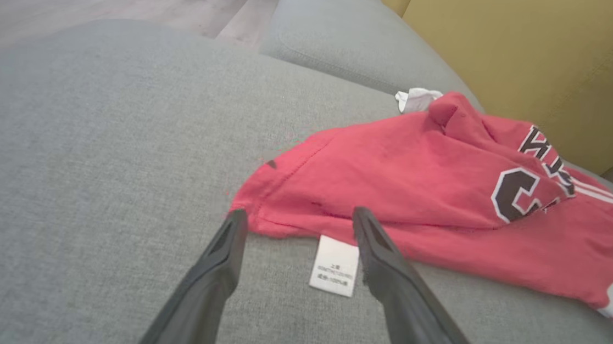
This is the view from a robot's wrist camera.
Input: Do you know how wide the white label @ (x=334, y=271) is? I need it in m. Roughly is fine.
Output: ~0.03m.
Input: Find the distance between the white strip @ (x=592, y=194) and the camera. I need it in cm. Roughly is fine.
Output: ~28cm.
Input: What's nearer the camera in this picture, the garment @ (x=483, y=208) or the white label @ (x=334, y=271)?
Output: The white label.
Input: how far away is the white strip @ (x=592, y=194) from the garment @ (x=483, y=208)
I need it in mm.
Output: ~202mm.
